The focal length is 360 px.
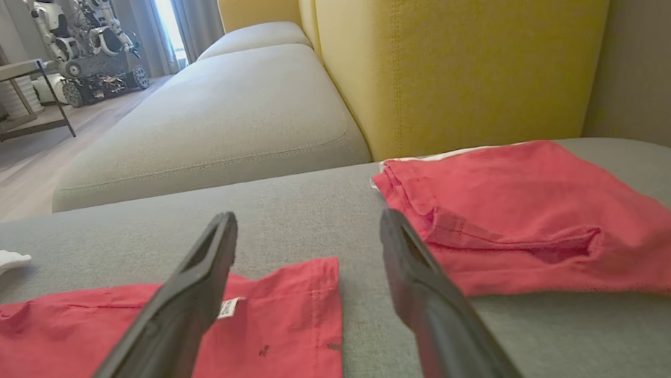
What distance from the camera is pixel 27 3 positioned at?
2.731 meters

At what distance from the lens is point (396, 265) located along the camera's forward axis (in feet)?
0.292

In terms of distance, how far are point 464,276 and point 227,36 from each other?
233.5 centimetres

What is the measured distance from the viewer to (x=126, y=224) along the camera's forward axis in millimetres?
334

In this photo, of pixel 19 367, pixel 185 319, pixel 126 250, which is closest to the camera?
pixel 185 319

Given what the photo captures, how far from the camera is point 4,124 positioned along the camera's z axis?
2426 millimetres

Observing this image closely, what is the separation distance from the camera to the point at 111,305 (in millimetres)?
222

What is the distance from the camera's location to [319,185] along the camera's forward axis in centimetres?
36.0

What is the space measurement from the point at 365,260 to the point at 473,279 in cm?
7.0

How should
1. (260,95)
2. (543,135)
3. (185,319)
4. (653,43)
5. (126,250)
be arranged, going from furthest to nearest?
(260,95) → (543,135) → (653,43) → (126,250) → (185,319)

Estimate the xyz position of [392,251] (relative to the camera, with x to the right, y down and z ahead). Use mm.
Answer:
(15, 16, 94)

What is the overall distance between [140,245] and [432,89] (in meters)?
0.404

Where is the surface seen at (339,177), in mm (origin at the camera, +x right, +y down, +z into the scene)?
(4, -13, 373)

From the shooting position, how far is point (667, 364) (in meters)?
0.170

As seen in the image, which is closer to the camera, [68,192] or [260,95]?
[68,192]

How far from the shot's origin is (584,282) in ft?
0.616

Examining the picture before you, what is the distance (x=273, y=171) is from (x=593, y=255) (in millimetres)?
444

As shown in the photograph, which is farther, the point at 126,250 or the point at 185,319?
the point at 126,250

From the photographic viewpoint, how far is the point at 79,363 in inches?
7.38

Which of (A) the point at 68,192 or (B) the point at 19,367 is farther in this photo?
(A) the point at 68,192

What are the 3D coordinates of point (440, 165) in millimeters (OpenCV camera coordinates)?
(84, -19, 294)

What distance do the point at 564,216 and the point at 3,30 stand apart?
13.620ft

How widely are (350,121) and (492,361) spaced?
1.995 feet
